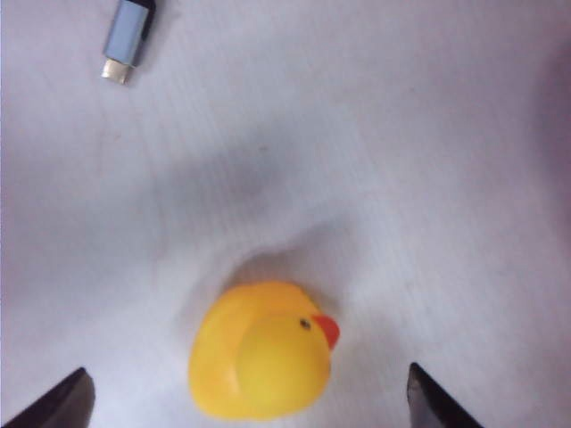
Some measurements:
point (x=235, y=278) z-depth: 0.151 m.
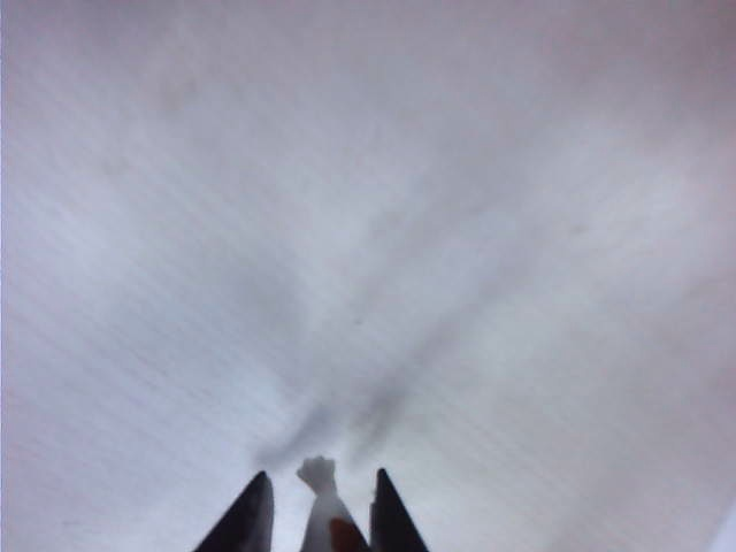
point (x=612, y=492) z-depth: 0.128 m.
